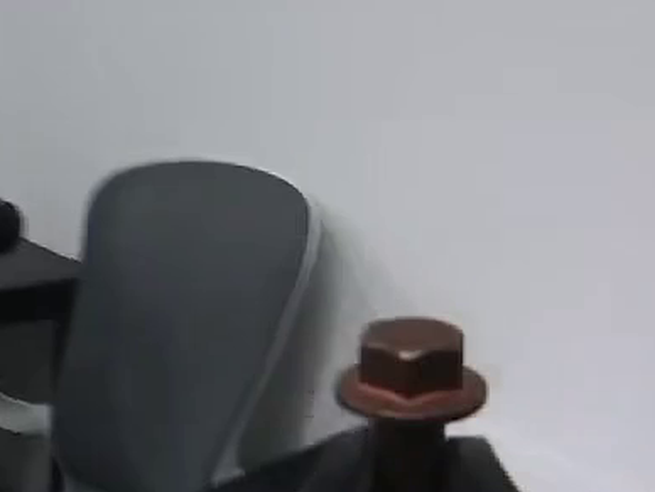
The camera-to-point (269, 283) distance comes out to 101.2 centimeters.
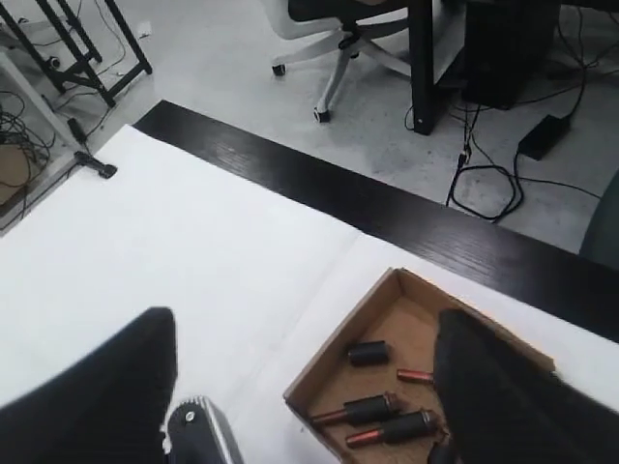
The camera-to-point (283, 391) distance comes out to 42.6 centimeters.
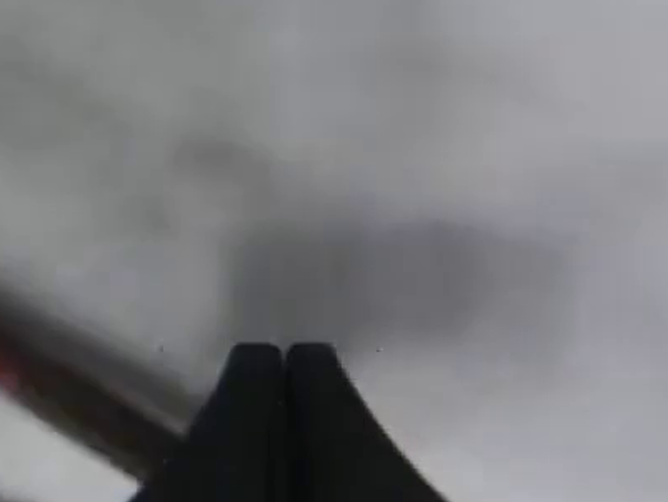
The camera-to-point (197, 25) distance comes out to 11.4 centimeters.
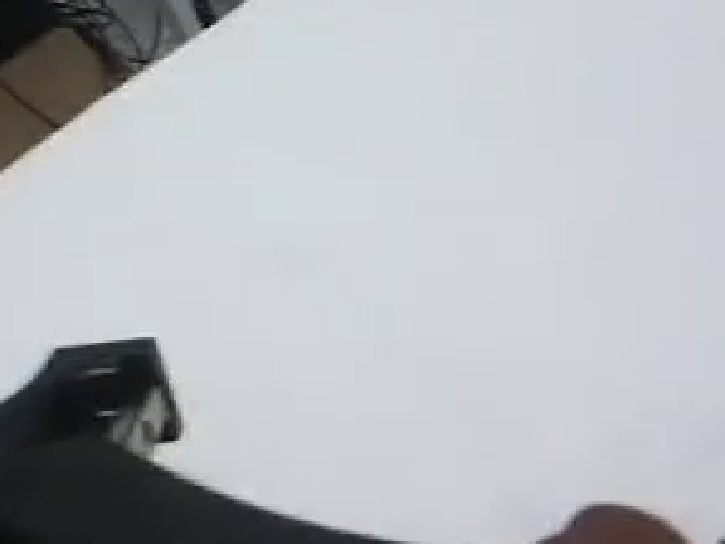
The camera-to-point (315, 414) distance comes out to 45.8 centimeters.
